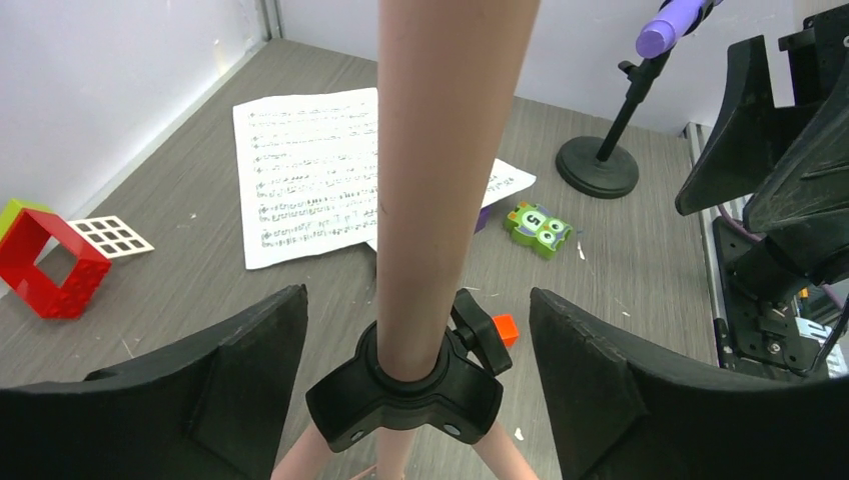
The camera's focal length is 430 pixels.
To center the gripper on the green block at (541, 232), go left or right?
Answer: right
Advance the TCP 530 millimeters along its approach direction: would it remain short of the green block at (541, 232)? True or false?
Answer: false
How far left/right must the TCP travel to sit in line with the orange block at (511, 329) in mm?
Answer: 86 right
what is distance of the orange block at (511, 329) to the camera
I need it in mm.
Answer: 419
